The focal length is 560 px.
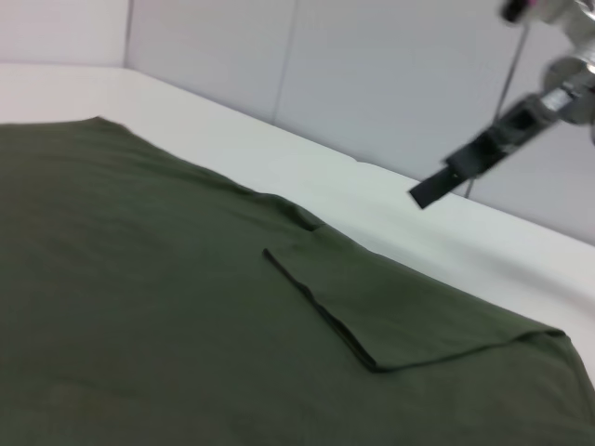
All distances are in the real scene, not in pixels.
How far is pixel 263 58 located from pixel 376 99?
240mm

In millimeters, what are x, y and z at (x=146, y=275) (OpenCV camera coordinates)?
(-112, 38, 439)

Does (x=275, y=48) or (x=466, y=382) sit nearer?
(x=466, y=382)

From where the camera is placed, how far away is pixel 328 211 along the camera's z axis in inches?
26.84

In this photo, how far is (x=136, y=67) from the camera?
3.973 feet

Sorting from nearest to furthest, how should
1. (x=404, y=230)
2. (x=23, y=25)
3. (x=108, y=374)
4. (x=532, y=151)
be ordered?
(x=108, y=374) → (x=404, y=230) → (x=532, y=151) → (x=23, y=25)

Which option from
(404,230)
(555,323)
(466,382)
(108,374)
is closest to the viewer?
(108,374)

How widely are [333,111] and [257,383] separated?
712mm

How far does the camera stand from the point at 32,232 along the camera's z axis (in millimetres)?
461

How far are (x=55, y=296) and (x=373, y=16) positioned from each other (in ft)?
2.345

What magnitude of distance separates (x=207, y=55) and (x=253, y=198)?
56.3 cm

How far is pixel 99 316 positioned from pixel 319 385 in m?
0.151

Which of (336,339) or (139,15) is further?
(139,15)

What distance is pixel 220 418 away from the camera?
314 millimetres

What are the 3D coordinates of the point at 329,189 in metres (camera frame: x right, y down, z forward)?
(0.053, -0.051, 0.770)

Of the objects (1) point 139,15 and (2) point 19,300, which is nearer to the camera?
(2) point 19,300

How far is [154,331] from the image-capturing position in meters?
0.374

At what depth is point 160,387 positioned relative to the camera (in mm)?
326

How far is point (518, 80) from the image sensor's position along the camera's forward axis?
81.7cm

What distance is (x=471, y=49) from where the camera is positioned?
0.842 meters

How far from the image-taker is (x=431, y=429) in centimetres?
34.7

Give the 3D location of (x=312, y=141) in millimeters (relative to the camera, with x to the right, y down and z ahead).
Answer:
(39, -154, 1019)

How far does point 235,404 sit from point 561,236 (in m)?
0.641
